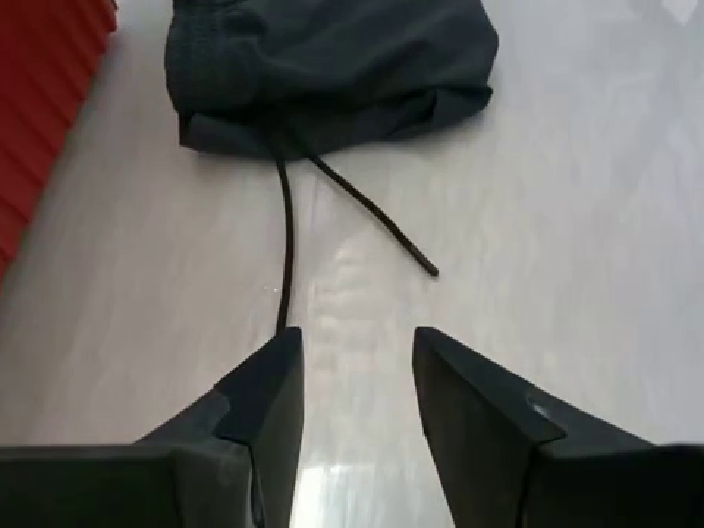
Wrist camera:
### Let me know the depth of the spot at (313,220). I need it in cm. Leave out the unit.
31.6

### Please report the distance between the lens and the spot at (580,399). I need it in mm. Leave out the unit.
235

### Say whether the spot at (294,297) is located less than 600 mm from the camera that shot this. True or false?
true

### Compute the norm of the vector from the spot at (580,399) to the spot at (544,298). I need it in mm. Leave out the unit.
55

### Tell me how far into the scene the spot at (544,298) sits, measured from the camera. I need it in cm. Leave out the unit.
26.4

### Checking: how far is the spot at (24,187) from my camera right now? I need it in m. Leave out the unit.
0.331

